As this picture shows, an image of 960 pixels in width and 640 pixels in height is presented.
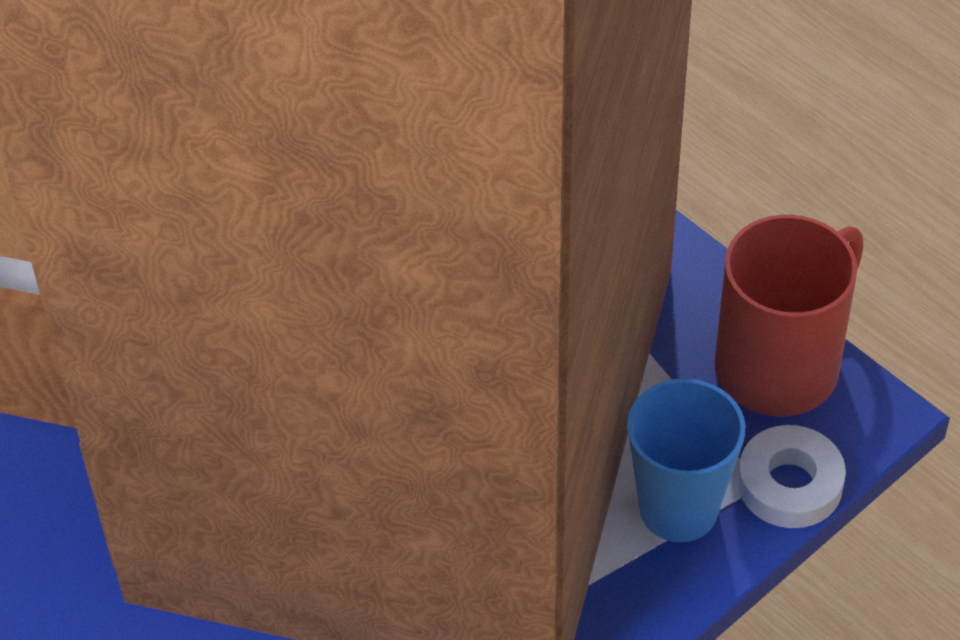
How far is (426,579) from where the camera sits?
136.3 cm

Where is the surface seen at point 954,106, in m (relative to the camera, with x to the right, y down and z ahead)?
(0.531, -0.239, 2.554)

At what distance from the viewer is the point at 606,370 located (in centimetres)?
135.1

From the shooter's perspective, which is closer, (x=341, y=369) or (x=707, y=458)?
(x=341, y=369)

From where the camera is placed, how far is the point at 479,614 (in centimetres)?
137.9

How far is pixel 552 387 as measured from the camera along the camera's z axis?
46.34 inches

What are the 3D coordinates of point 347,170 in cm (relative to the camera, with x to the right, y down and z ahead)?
(-6.3, -7.1, 108.1)

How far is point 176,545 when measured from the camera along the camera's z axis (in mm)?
1407

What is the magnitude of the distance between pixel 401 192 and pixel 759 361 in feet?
1.645

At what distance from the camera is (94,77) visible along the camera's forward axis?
1.075 metres

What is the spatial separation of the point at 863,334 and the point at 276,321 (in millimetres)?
1272

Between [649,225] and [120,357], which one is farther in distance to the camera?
[649,225]

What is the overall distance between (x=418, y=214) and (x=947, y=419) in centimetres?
59.8

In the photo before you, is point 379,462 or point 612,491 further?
point 612,491

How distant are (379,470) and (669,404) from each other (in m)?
0.268

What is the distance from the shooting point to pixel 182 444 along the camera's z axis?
4.307 ft

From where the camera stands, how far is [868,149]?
8.259 ft
